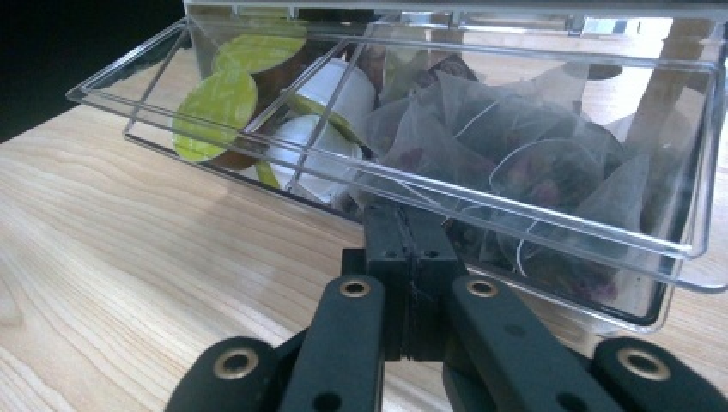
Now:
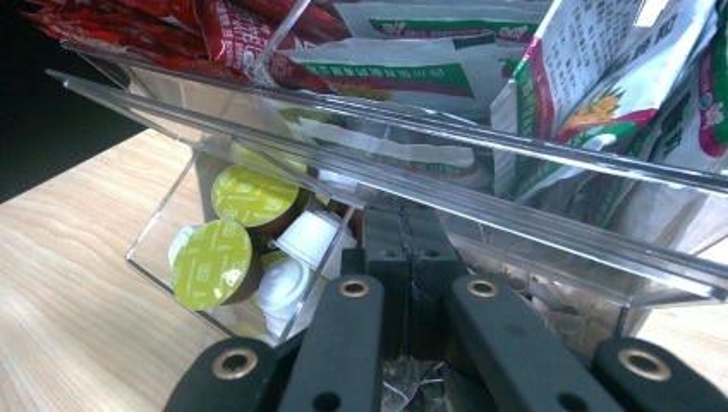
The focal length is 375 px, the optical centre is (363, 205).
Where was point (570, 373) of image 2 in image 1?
on the gripper
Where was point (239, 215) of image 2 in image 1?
[242, 64]
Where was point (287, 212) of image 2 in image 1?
[296, 56]
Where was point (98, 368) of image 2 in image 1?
[107, 266]
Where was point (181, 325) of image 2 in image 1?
[191, 225]
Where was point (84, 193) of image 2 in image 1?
[88, 125]
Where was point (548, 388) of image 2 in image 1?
on the gripper
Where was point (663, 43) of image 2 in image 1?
out of view
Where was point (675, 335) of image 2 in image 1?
out of view
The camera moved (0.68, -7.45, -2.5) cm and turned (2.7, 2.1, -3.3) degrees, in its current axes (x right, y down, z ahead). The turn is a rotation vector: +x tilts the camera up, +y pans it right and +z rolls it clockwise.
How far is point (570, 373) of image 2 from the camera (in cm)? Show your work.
Same point in image 1: it moves with the camera, so can't triangulate
Estimated depth ≈ 5.0 cm
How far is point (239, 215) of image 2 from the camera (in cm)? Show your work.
Same point in image 1: (242, 64)
Lens distortion: small
Corrected for the turn = (242, 64) rotated by (-2.7, -2.1, 3.3) degrees = (237, 75)
Disparity in y = 75 − 215 = -140 px
Pixels from centre = 75 − 205 = -130 px
Depth = (focal length × move down − pixels from centre × move ahead) ÷ disparity = (375 × (-7.45) − (-130) × (-2.5)) ÷ (-140) = (-2793.75 − 325) ÷ (-140) = -3118.75 ÷ (-140) = 22.3 cm
